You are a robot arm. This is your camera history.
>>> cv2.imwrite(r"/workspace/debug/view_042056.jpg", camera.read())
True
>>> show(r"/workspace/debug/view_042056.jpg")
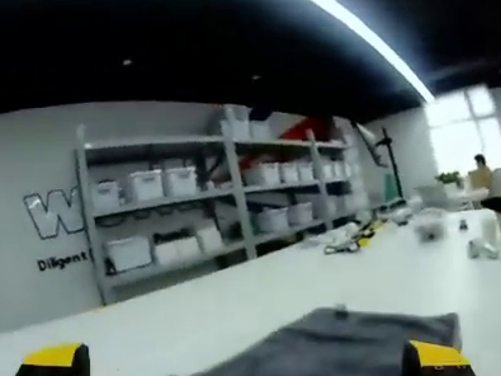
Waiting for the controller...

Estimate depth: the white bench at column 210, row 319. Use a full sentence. Along the camera's viewing axis, the white bench at column 210, row 319 is 2.1 ft out.
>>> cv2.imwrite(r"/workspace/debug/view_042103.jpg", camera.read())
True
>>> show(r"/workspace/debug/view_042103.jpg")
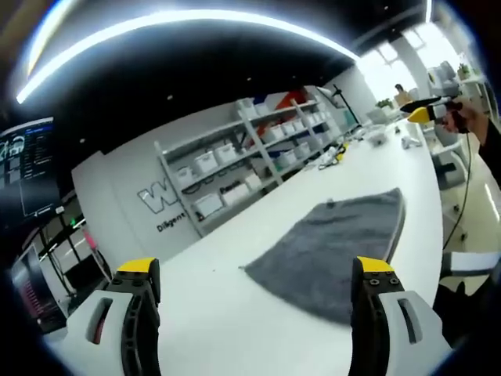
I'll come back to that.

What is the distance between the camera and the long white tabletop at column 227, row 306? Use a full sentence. The camera's distance to the long white tabletop at column 227, row 306 comes out to 1.0 ft.
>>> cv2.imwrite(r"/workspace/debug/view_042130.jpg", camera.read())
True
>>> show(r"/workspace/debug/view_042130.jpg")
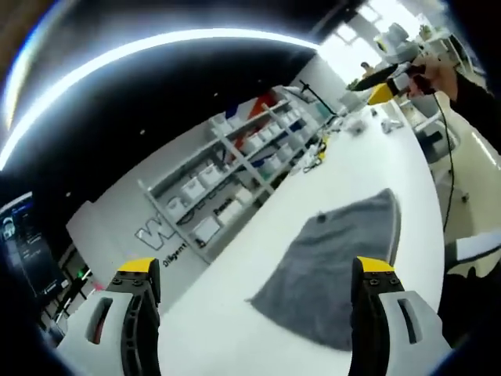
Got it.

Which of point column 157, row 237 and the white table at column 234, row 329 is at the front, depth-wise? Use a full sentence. Between point column 157, row 237 and the white table at column 234, row 329, the one that comes first in depth is the white table at column 234, row 329.
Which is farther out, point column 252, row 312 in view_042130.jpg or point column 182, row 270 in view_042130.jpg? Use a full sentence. Of point column 252, row 312 in view_042130.jpg and point column 182, row 270 in view_042130.jpg, the one farther from the camera is point column 182, row 270 in view_042130.jpg.
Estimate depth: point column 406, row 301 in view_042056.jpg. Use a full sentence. Along the camera's viewing axis, point column 406, row 301 in view_042056.jpg is 1.6 ft out.
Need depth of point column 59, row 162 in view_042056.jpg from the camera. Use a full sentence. The camera's distance to point column 59, row 162 in view_042056.jpg comes out to 7.4 ft.
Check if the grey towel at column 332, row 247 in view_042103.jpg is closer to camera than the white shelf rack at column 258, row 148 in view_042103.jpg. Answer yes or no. yes
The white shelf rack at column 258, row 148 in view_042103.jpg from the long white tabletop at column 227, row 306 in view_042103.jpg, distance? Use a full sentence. In the real scene, the white shelf rack at column 258, row 148 in view_042103.jpg and the long white tabletop at column 227, row 306 in view_042103.jpg are separated by 8.5 ft, point to point.
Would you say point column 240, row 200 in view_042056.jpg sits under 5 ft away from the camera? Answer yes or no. no
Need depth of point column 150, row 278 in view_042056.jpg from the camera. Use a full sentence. The distance from the camera to point column 150, row 278 in view_042056.jpg is 8.3 ft.
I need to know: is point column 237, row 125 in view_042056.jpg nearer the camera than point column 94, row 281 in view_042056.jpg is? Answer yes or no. no
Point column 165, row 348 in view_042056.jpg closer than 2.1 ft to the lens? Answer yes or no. yes
